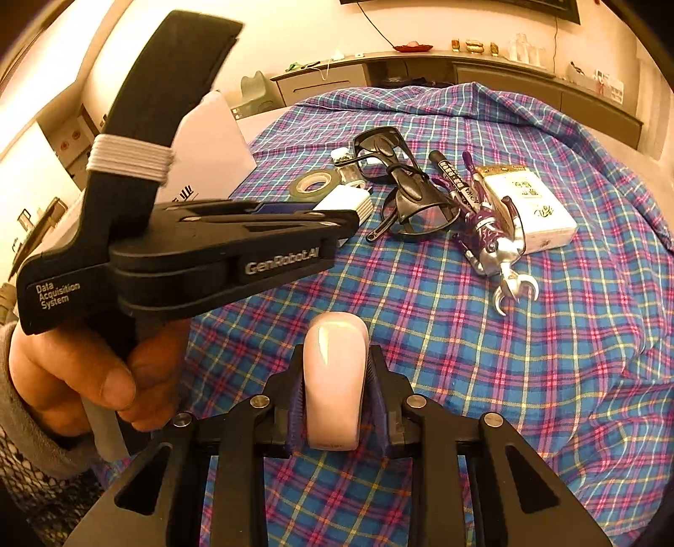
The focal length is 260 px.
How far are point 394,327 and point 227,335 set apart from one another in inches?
4.20

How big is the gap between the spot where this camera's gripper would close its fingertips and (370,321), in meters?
0.026

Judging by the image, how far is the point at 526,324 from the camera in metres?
0.112

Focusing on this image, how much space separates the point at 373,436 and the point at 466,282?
0.320ft

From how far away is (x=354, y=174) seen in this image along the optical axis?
0.714 feet

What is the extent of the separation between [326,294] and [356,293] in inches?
0.73

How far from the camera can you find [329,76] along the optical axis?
112.9 cm

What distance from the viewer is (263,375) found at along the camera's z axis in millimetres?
137

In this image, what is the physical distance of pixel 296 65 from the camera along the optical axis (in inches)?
50.61

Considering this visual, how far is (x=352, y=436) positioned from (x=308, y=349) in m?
0.040

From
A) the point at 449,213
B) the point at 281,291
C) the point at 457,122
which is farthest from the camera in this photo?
the point at 457,122

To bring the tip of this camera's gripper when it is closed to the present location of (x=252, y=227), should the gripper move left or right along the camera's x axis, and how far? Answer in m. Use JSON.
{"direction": "left", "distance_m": 0.029}

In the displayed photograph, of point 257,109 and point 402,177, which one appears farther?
point 257,109

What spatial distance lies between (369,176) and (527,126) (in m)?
0.245

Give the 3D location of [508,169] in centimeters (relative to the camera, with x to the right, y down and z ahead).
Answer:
(12.9, -8.7, 15.0)

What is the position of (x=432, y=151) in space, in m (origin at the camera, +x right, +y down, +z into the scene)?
(0.089, -0.125, 0.206)

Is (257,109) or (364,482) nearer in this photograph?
(364,482)

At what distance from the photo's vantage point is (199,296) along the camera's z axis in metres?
0.061

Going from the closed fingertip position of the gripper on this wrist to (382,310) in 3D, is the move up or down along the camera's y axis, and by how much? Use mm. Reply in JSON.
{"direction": "up", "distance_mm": 23}

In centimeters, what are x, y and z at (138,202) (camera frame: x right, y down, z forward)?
(-5.3, -2.2, 5.2)

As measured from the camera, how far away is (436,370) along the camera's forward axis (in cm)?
11.5

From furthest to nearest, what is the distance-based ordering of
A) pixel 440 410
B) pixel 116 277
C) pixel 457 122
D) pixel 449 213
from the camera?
1. pixel 457 122
2. pixel 449 213
3. pixel 440 410
4. pixel 116 277

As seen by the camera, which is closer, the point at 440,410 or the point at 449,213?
the point at 440,410

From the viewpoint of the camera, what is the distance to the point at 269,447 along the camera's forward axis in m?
0.062

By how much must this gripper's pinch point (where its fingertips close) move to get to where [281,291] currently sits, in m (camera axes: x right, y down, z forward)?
(-0.038, -0.033, 0.040)

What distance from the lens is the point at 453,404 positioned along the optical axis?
4.06 inches

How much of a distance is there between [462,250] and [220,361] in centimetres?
17.0
